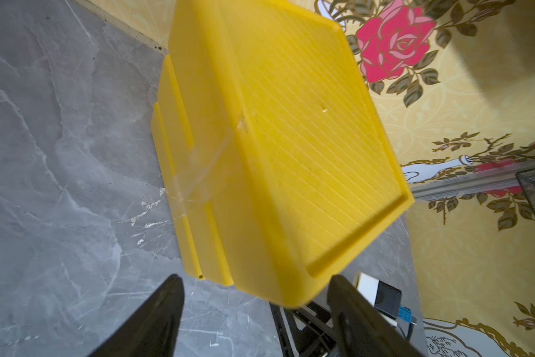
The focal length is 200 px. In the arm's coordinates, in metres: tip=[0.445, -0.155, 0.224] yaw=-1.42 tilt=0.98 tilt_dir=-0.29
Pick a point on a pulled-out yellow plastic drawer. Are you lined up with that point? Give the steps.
Pulled-out yellow plastic drawer: at (286, 186)
Where the gripper would land if lowered straight down: (166, 268)
Offset right in the picture ≈ 0.025 m
Offset up in the picture ≈ 0.051 m
Picture right, in the arm's axes = (cos(yaw), sin(yaw)) = (cos(-1.42), sin(-1.42)) = (0.150, -0.989)
Picture up, in the arm's axes = (-sin(yaw), cos(yaw)) = (0.989, 0.150)
Move = offset right × picture right + offset up × picture up = 0.025 × (0.150, -0.989) + 0.051 × (0.989, 0.150) = (0.054, -0.017) m
New position = tip + move = (0.445, -0.155) + (0.054, -0.017) = (0.499, -0.172) m
Distance to move = √(0.054² + (-0.017)²) = 0.057 m
Lined up (within 0.02 m)? 0.057 ≥ 0.02, so no
